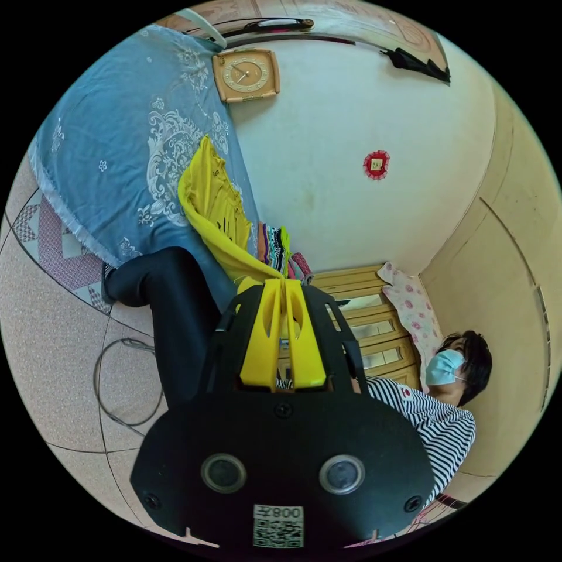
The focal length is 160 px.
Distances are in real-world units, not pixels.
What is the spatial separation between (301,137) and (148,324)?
2382mm

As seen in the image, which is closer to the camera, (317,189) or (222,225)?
(222,225)

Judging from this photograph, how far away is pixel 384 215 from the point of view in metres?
2.291

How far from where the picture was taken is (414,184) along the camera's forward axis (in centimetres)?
172.4

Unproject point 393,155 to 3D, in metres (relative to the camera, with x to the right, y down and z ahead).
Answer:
(1.430, -1.680, 1.432)

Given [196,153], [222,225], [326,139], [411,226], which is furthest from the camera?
[411,226]

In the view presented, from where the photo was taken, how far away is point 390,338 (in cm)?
263.2

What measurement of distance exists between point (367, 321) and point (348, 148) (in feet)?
9.344

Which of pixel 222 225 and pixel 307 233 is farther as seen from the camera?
pixel 307 233

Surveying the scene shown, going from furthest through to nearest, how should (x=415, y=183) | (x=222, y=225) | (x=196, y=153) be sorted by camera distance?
1. (x=415, y=183)
2. (x=222, y=225)
3. (x=196, y=153)

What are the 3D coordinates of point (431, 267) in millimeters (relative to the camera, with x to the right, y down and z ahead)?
(3820, -448, 3208)

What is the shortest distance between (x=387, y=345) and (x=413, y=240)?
2.201 metres

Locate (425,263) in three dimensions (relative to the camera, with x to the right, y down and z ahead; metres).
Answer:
(3.803, -0.590, 3.405)

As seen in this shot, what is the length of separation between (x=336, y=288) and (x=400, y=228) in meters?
1.735

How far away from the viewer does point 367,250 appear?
3.043 m

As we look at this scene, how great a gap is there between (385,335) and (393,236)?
1.901 m

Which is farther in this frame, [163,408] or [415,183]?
[415,183]

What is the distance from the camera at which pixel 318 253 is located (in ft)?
10.104

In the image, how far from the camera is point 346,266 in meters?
3.485

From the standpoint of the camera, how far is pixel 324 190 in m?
1.971

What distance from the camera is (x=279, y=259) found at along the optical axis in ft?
6.449

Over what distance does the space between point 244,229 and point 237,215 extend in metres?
0.185

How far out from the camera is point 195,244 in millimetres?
628
